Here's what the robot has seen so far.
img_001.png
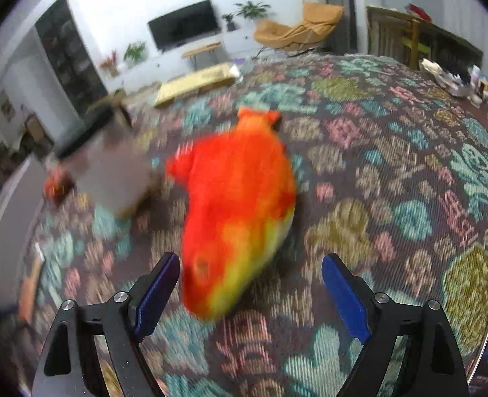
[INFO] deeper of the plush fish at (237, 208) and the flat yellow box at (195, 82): The flat yellow box.
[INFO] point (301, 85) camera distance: 30.5 cm.
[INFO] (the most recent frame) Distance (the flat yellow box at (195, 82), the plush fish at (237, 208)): 36.6 cm.
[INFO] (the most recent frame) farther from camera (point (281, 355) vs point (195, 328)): Point (195, 328).
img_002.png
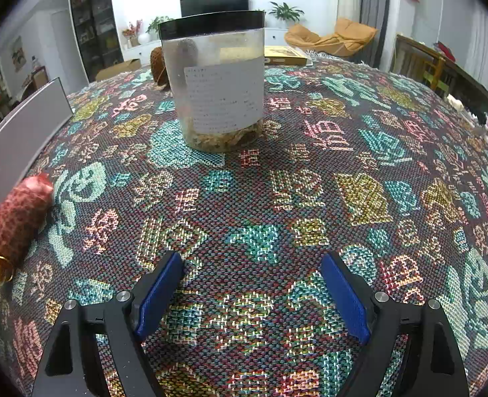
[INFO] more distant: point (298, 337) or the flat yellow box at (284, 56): The flat yellow box at (284, 56).
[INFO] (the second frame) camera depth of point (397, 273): 9.8 cm.
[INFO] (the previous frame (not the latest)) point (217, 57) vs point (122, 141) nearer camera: Point (122, 141).
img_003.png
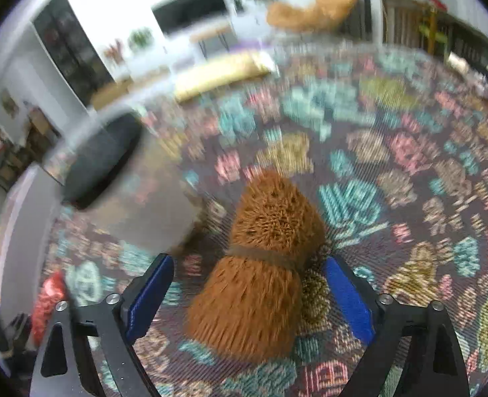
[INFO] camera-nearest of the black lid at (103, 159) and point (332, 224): The black lid at (103, 159).
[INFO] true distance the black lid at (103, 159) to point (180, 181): 6.1 cm.
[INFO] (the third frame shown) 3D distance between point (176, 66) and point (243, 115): 250.3 cm.
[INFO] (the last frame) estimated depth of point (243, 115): 27.5 cm.
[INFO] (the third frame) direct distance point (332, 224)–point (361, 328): 11.2 cm.
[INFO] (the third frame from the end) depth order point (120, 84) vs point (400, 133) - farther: Point (120, 84).
